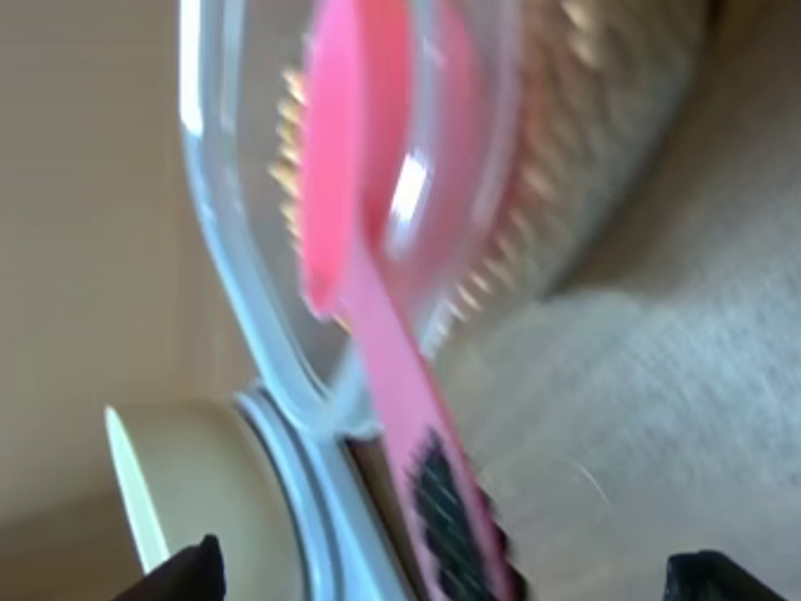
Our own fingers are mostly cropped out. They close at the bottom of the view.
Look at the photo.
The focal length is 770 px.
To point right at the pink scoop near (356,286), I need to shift 18mm to the left and 17mm up.
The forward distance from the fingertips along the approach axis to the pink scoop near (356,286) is 56mm.
